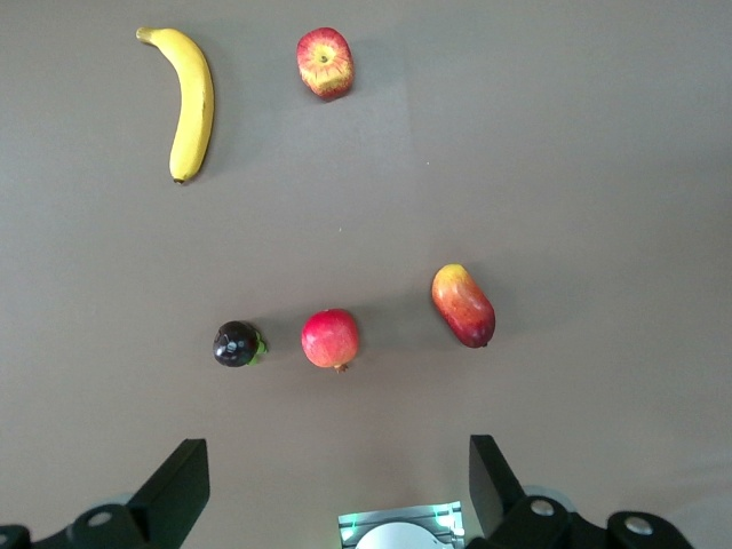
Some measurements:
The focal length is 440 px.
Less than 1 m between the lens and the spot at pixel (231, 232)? yep
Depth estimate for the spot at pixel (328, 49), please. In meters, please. 0.514 m
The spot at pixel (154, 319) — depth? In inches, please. 25.0 in
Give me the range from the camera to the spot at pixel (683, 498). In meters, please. 0.696 m
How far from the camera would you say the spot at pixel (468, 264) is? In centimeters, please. 61.7 cm
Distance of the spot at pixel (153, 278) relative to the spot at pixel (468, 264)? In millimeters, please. 442 mm
